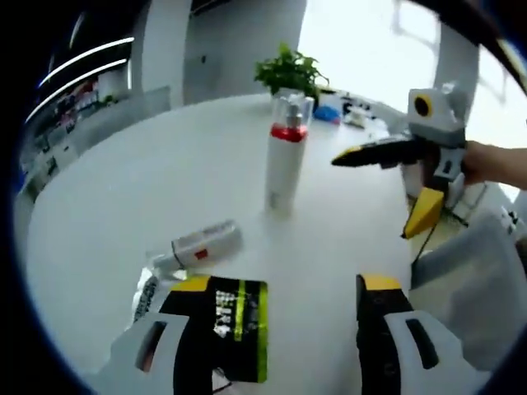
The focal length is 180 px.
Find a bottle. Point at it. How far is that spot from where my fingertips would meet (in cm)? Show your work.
Where the fingertips would meet: pixel (276, 269), depth ≈ 12.4 cm
Bottle: pixel (288, 136), depth ≈ 18.2 cm
Ahead = object depth - fingertip depth = 18.2 - 12.4 = 5.8 cm
Right of the fingertips ≈ 1.2 cm
Down from the fingertips ≈ -12.3 cm
Total distance = √(ahead² + right² + down²) = √(5.8² + 1.2² + (-12.3)²) = 13.7 cm
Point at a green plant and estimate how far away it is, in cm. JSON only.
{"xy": [291, 70], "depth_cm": 67.2}
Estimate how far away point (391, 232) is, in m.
0.264
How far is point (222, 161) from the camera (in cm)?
36.5
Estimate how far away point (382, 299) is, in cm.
7.1
